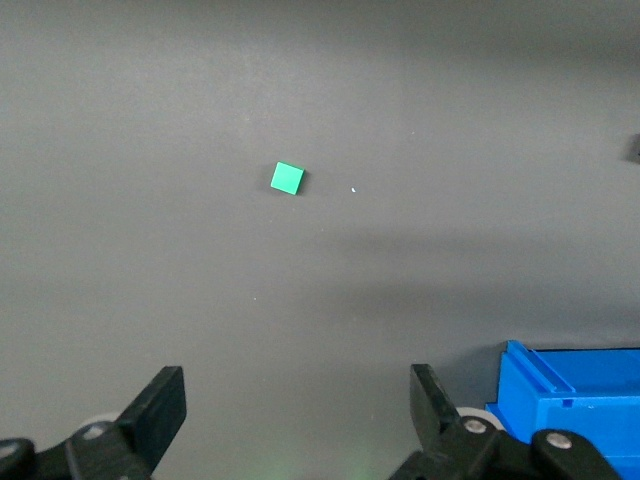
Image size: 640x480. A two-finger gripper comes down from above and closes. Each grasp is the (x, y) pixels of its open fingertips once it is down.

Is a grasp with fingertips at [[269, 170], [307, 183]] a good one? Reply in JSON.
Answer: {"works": true}

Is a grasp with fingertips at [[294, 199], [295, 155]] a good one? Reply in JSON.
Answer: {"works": true}

